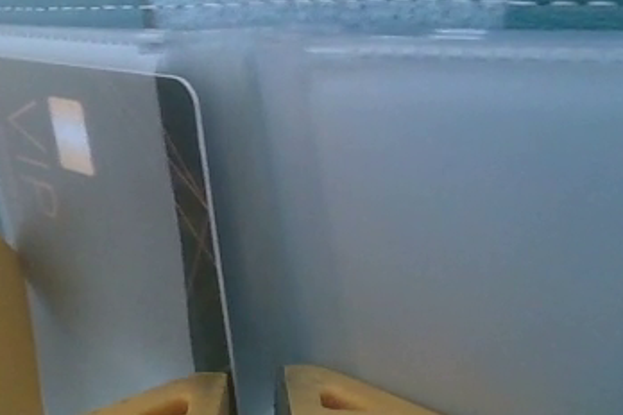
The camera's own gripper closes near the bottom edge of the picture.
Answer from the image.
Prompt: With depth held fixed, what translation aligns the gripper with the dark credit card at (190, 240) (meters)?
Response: Move 0.009 m left and 0.018 m up.

